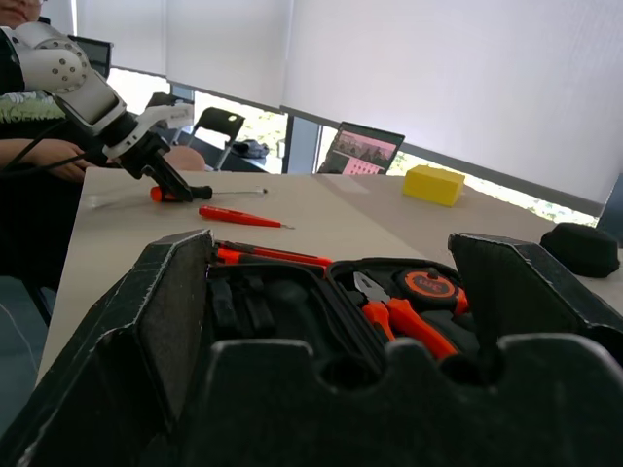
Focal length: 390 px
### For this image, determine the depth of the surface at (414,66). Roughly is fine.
109 cm.

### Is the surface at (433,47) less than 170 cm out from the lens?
Yes.

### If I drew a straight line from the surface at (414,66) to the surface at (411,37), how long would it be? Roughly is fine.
8 cm.

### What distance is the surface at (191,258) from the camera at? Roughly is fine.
9 cm.

